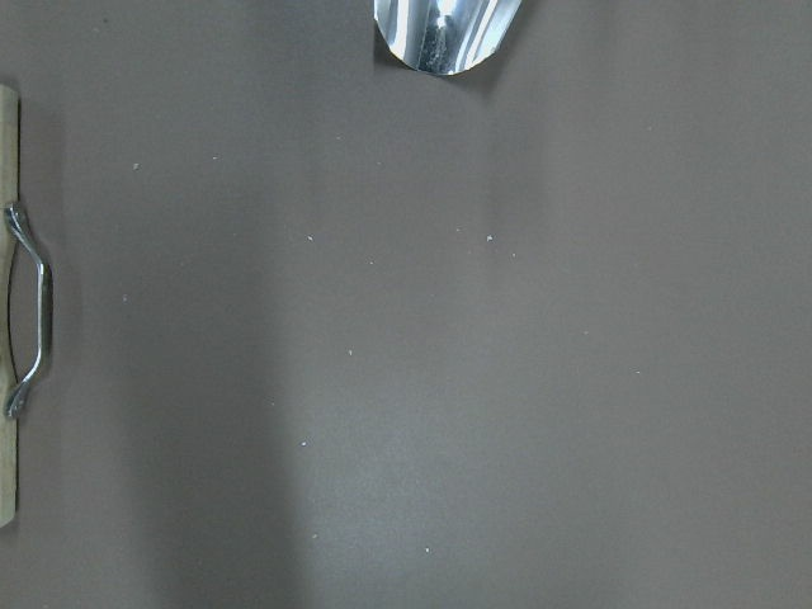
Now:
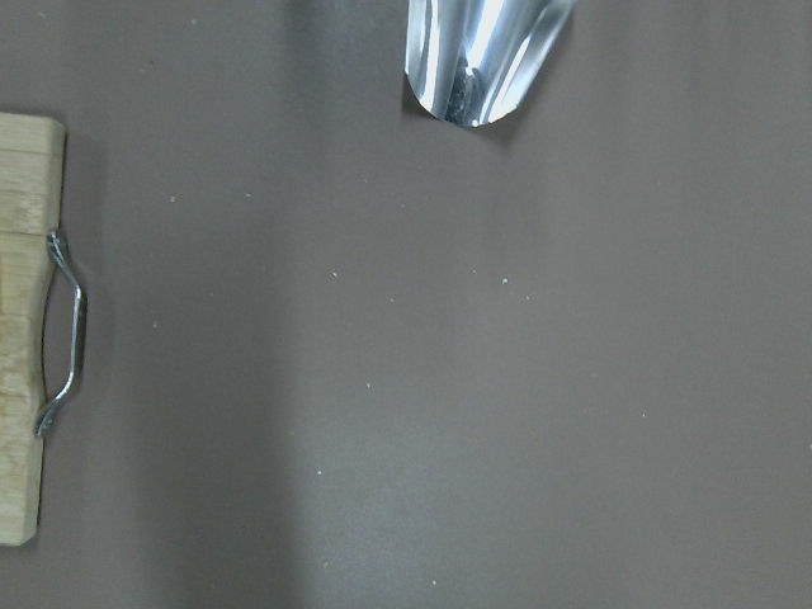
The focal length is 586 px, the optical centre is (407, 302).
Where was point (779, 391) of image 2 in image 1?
[778, 269]
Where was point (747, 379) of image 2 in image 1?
[743, 259]
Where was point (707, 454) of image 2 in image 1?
[701, 344]
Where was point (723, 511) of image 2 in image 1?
[722, 402]
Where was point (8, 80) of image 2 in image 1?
out of view
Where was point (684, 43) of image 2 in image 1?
out of view
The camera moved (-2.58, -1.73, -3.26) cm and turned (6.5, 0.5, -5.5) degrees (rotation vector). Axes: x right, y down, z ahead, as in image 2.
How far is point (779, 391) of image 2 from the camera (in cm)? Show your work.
Match in image 1: (778, 269)
Lens distortion: small
Corrected for the turn = (778, 269) rotated by (-6.5, -0.5, 5.5) degrees = (770, 371)
Parallax in y = 371 - 391 = -20 px
Pixels from centre = 371 - 302 = 69 px
Depth = (focal length * move down - pixels from centre * move ahead) / parallax = (586 * (-1.73) - 69 * (-3.26)) / (-20) = (-1013.78 - (-224.94)) / (-20) = -788.84 / (-20) = 39.4 cm
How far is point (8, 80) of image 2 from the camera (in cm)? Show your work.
Match in image 1: out of view, so can't triangulate
Depth by eye: about 35.8 cm
